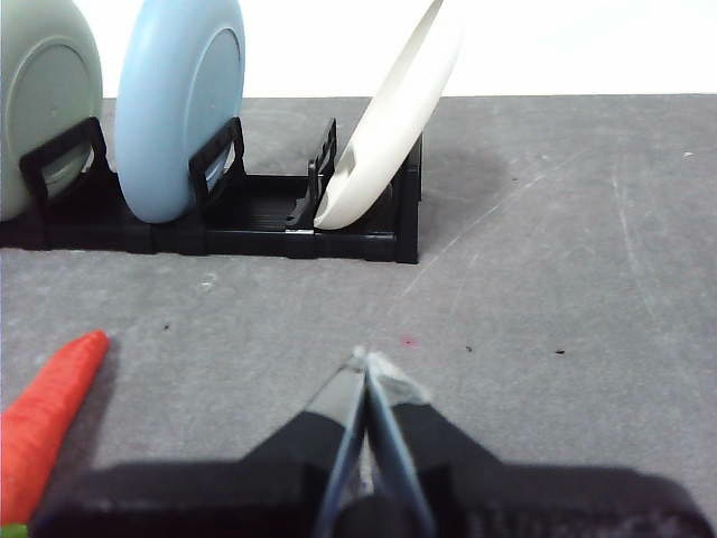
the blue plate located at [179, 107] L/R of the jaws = left
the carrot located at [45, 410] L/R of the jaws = left
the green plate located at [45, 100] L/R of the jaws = left
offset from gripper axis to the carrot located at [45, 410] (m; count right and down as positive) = (-0.155, 0.081)
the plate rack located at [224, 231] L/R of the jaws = left
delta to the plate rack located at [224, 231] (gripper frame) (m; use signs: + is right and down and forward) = (-0.112, 0.045, 0.266)
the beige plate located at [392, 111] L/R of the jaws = right
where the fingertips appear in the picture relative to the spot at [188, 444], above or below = above
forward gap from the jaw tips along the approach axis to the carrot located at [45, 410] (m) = 0.088
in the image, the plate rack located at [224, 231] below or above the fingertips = above
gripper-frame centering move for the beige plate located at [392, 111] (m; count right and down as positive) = (0.015, -0.050)
